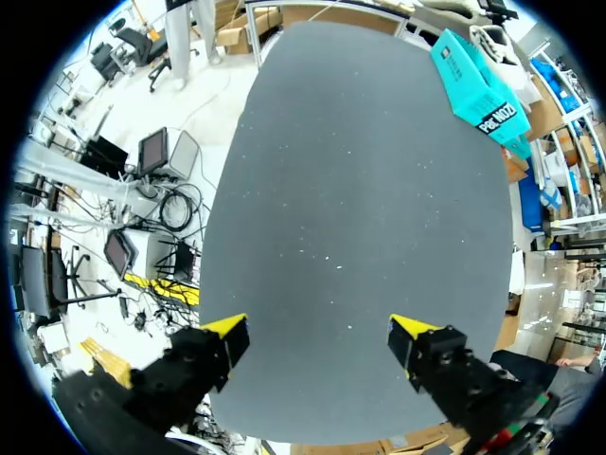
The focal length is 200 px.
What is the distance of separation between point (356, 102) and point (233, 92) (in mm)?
1327

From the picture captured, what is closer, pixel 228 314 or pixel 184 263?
pixel 228 314

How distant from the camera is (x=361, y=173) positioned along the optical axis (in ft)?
1.006

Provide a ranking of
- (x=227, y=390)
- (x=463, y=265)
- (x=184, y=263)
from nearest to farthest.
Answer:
(x=227, y=390) < (x=463, y=265) < (x=184, y=263)

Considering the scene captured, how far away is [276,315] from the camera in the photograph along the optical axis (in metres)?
0.284

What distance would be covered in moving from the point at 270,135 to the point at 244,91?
1.278m

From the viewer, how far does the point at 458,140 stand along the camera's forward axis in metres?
0.331

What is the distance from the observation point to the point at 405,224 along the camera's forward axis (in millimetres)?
306

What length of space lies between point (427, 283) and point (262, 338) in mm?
291

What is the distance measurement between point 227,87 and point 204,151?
686mm

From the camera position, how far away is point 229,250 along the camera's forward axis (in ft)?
0.938

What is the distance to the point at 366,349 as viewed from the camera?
29.0 cm

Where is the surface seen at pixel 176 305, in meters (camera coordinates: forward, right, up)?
(0.962, -0.862, -0.392)

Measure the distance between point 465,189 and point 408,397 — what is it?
18.01 inches

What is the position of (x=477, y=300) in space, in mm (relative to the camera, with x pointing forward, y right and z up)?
(310, 350, -127)

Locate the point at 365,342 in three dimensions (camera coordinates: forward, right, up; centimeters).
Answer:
(29.0, 8.0, -16.5)

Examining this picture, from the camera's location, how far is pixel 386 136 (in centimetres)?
31.5

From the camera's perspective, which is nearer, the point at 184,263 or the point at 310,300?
the point at 310,300

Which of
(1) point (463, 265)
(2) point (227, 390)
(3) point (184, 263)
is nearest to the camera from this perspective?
(2) point (227, 390)

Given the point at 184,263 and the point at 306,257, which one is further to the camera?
the point at 184,263

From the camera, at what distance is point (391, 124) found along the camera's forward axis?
31.8 cm

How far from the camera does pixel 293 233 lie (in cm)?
29.3

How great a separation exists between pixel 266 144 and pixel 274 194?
0.094m
